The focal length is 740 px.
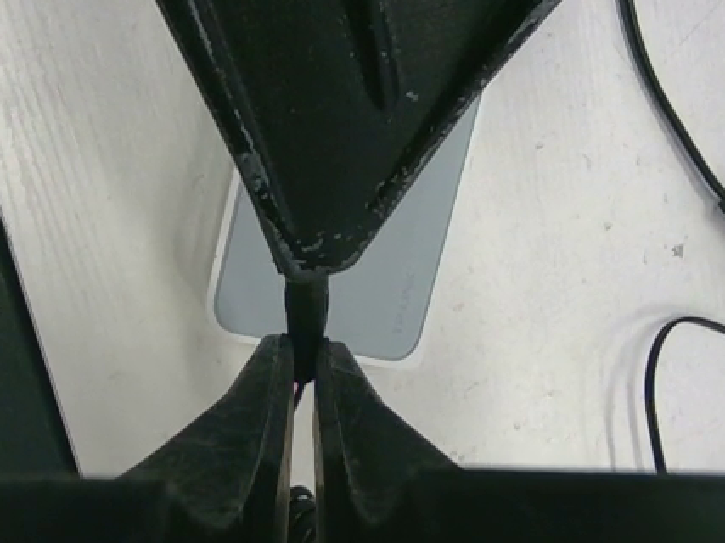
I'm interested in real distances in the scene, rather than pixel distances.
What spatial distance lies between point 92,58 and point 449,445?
0.173 meters

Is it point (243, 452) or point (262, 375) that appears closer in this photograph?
point (243, 452)

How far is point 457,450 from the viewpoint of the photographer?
0.264m

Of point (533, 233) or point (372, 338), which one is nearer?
point (372, 338)

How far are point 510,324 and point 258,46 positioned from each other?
18.7 centimetres

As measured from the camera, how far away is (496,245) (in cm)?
25.5

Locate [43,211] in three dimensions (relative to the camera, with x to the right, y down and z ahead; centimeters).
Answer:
(-9.5, -1.8, 21.3)

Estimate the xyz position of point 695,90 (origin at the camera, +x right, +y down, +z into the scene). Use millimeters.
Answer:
(118, -64, 268)

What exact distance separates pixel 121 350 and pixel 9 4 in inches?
4.19

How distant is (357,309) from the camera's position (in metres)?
0.221

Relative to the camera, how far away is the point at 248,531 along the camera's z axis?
0.072 m

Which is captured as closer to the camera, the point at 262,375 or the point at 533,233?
the point at 262,375

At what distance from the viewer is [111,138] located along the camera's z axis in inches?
8.48

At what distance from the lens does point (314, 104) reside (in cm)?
10.2

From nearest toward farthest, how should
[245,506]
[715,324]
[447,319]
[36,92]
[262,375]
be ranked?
[245,506] < [262,375] < [36,92] < [447,319] < [715,324]

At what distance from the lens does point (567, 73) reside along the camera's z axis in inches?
9.94

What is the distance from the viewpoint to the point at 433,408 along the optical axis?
0.848ft

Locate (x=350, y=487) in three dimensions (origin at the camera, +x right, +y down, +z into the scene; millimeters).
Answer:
(-1, 22, 76)

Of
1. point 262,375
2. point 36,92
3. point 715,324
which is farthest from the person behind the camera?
point 715,324

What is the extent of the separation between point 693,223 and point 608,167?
0.137ft

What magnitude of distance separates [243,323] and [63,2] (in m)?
0.106

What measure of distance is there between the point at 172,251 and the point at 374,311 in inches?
2.55

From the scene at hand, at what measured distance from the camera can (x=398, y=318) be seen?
22.5cm
